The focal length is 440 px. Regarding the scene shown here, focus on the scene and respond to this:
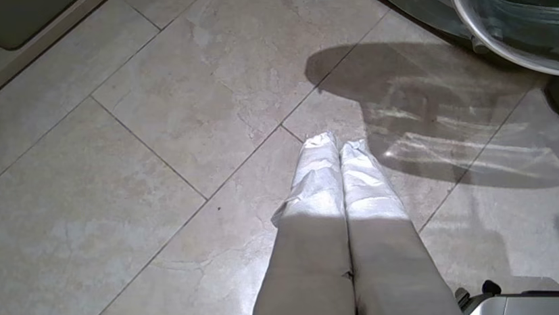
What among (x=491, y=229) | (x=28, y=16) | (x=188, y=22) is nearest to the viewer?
(x=491, y=229)

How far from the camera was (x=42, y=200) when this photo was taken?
2.820 feet

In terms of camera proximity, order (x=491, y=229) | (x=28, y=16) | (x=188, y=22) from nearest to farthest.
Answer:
(x=491, y=229) < (x=28, y=16) < (x=188, y=22)

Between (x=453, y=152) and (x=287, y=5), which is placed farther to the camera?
(x=287, y=5)

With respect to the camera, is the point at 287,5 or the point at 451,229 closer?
the point at 451,229

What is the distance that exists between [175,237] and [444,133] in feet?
1.850

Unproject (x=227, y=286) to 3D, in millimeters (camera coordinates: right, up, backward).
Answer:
(-93, -232, -790)

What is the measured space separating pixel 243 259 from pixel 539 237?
1.818 feet

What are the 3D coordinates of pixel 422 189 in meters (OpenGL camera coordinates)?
(0.275, -0.061, -0.838)

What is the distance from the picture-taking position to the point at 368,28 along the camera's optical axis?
3.179 ft

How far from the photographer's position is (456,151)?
2.830 ft

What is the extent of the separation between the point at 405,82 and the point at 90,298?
740 mm

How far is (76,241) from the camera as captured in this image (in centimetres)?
83.0

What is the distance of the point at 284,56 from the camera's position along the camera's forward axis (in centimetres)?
95.1

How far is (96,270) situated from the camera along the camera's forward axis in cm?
80.9

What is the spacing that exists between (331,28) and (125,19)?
45.6 cm

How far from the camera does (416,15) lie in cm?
55.9

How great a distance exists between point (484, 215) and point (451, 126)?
0.618 ft

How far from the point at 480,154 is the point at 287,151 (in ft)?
1.255

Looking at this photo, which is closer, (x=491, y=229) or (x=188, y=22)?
(x=491, y=229)

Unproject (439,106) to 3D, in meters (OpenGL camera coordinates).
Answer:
(0.329, 0.105, -0.897)

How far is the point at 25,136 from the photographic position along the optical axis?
90.7 centimetres

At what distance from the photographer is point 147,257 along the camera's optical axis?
0.814 metres
